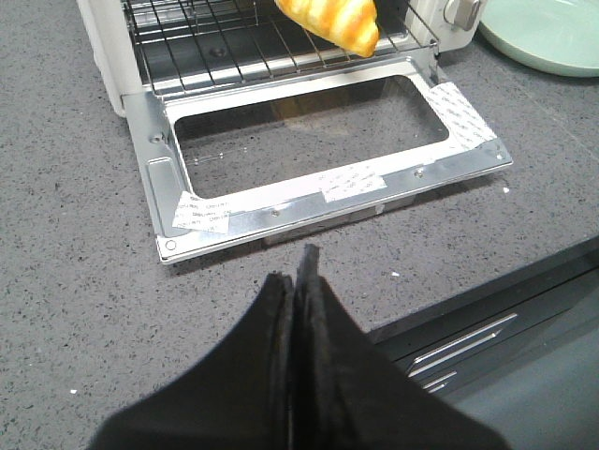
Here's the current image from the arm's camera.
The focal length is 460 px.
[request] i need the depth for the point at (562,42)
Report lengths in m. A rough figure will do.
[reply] 0.54 m
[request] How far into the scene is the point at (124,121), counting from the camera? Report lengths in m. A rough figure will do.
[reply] 0.43 m
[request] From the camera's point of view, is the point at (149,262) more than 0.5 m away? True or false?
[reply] false
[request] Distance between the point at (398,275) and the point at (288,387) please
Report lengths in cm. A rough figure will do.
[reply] 26 cm
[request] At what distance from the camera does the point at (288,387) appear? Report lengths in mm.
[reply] 94 mm
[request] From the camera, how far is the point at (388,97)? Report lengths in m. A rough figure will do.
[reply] 0.46 m
